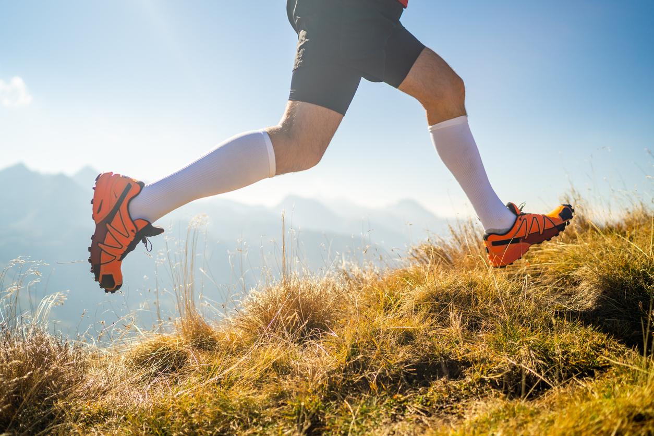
From where the picture was taken, the orange trail running shoe at [116, 227] is about 88.7cm away.
A straight line from the orange trail running shoe at [116, 227] to the white compression sock at [209, 175] would be 25.5cm long.
Seen from the camera, the shoe sole at [558, 227] lies further off than the sock ribbed cuff at [270, 154] by about 23.0cm.
The distance of the shoe sole at [558, 227] from the sock ribbed cuff at [270, 154] is about 87.0cm.
In camera coordinates, the white compression sock at [209, 175] has a depth of 87.3cm.
In the real scene, the spot at [449, 294] and the spot at [374, 57] are separated by 61.0cm, point to point.
Looking through the camera, the spot at [449, 294] is about 94.7cm away.
The distance from the camera to the spot at [510, 230] minus the distance to the spot at [419, 330] comes out to 24.6cm.
